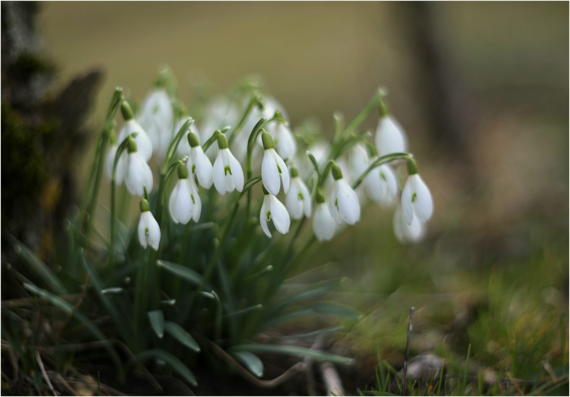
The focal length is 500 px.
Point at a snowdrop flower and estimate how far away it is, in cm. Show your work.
Pixel: (158, 119)
Edges: (157, 83), (161, 158)
Size in the image = √((161 − 157)² + (158 − 83)²) = 75 px
True size ≈ 3.3 cm
Depth = focal length × true size ÷ size in the image = 500 × 3.3 ÷ 75 = 22.0 cm
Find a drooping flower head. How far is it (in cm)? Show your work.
Pixel: (273, 167)
Edges: (264, 130), (278, 192)
Size in the image = √((278 − 264)² + (192 − 130)²) = 64 px
True size ≈ 2.2 cm
Depth = focal length × true size ÷ size in the image = 500 × 2.2 ÷ 64 = 17.2 cm
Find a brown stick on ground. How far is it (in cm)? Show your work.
Pixel: (249, 375)
Edges: (201, 338), (290, 378)
Size in the image = √((290 − 201)² + (378 − 338)²) = 98 px
True size ≈ 4.2 cm
Depth = focal length × true size ÷ size in the image = 500 × 4.2 ÷ 98 = 21.4 cm
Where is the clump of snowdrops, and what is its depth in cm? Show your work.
Pixel: (222, 221)
Edges: (40, 296), (405, 144)
Size in the image = √((405 − 40)² + (296 − 144)²) = 395 px
True size ≈ 16.6 cm
Depth = focal length × true size ÷ size in the image = 500 × 16.6 ÷ 395 = 21.0 cm
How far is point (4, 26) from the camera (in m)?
0.24
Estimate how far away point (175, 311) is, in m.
0.21
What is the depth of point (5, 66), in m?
0.25
